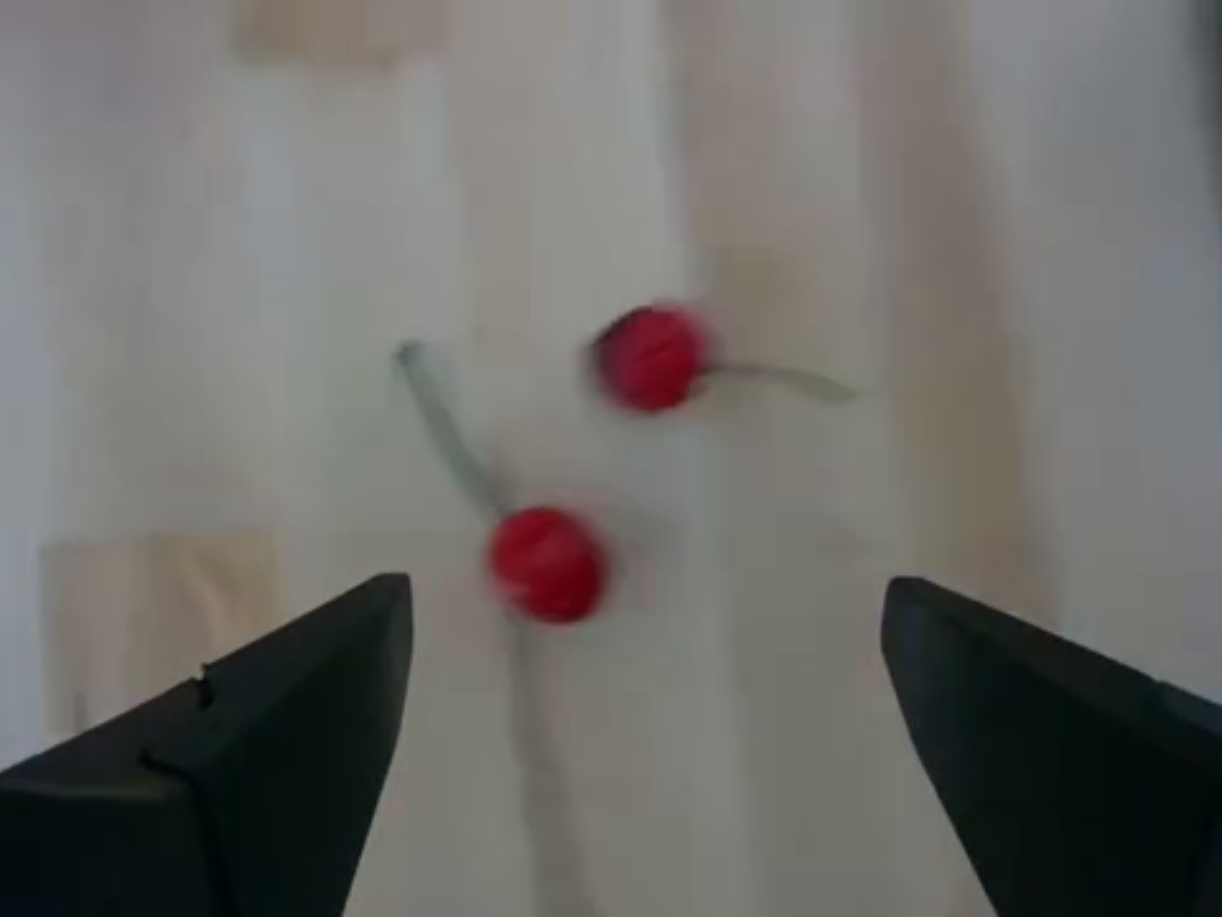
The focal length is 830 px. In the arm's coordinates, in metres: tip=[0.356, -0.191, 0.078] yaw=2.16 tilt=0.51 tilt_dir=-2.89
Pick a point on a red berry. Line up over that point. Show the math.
Red berry: at (546, 551)
Spot straight below the gripper: (588, 601)
Error right in the picture ≈ -0.008 m
Error up in the picture ≈ 0.009 m
Picture right, in the arm's axes = (cos(yaw), sin(yaw)) = (cos(2.16), sin(2.16)) = (-0.556, 0.831)
Picture up, in the arm's axes = (-sin(yaw), cos(yaw)) = (-0.831, -0.556)
Move = error right · picture right + error up · picture up = -0.008 · (-0.556, 0.831) + 0.009 · (-0.831, -0.556) = (-0.003, -0.012) m
New position = tip + move = (0.356, -0.191) + (-0.003, -0.012) = (0.353, -0.203) m
Length of the move = √((-0.003)² + (-0.012)²) = 0.012 m
Lined up before the move (within 0.02 m)? 0.012 < 0.02, so yes
